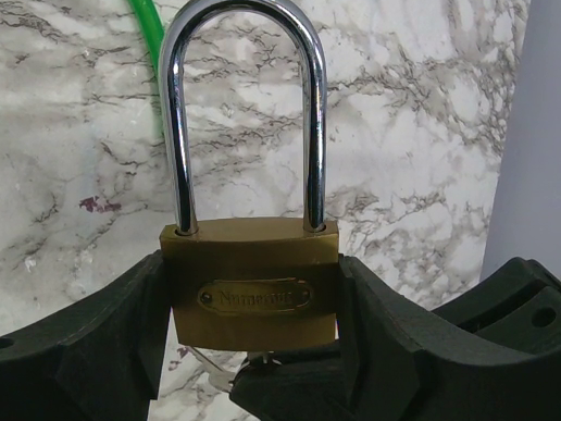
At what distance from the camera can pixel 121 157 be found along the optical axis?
262 millimetres

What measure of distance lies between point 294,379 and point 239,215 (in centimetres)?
18.7

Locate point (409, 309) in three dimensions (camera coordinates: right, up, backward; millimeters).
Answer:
(28, -22, -93)

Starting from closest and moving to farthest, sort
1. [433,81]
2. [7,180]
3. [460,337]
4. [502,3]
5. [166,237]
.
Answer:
[460,337] → [166,237] → [7,180] → [433,81] → [502,3]

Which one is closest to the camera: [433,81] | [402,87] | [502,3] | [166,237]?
[166,237]

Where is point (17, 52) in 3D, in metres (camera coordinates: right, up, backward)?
(-0.136, 0.082, -0.216)

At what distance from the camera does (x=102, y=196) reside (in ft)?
0.85

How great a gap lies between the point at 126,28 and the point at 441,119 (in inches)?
14.86

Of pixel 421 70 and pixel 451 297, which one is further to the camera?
pixel 451 297

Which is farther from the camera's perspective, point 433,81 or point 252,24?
point 433,81

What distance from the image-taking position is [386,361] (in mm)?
79

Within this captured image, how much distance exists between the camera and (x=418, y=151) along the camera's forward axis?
48.2 centimetres

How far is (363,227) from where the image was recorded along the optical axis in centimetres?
44.2

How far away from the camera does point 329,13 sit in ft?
1.16

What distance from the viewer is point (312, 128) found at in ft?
0.39

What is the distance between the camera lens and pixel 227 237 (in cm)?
13.3

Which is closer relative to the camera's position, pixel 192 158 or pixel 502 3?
pixel 192 158

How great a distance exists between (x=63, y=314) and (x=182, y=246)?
4.6 cm

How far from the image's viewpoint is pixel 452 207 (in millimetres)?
561

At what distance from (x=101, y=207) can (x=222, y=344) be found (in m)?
0.16

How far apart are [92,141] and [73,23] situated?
6.5 cm

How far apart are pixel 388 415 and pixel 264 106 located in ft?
0.91

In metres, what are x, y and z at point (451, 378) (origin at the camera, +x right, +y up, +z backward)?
(0.021, -0.020, -0.051)
